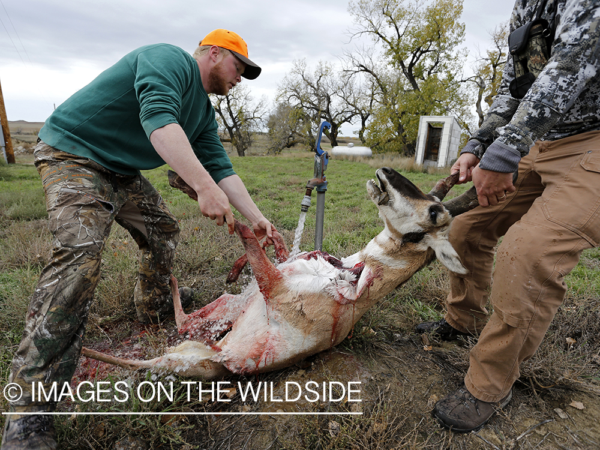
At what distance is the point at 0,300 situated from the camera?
2.99 metres

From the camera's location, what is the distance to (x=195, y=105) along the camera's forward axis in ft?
7.89

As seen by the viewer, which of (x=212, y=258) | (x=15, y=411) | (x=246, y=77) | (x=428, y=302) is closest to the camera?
(x=15, y=411)

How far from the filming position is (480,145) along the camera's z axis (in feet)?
7.62

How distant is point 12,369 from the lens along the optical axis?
162 cm

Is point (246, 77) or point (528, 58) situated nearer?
point (528, 58)

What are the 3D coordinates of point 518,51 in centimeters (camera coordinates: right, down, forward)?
(134, -107, 198)

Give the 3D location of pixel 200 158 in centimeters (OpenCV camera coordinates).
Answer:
(-88, -59, 280)

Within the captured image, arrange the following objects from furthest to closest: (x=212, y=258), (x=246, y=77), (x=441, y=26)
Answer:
(x=441, y=26) > (x=212, y=258) > (x=246, y=77)

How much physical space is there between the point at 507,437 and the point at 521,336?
668 mm

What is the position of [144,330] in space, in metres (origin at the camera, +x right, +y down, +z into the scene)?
(-1.42, 0.96, 2.85)

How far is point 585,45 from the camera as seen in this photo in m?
1.51

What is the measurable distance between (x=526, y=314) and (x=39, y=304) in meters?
2.59

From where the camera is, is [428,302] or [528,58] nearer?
[528,58]

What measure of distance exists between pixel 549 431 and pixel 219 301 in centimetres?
234

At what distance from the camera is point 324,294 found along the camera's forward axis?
7.25ft

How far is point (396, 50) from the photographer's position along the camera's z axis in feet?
72.1

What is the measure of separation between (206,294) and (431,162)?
53.5 feet

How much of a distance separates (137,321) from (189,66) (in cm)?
228

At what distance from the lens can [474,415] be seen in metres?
1.91

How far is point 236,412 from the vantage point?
2005mm

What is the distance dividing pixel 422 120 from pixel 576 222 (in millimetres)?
17850
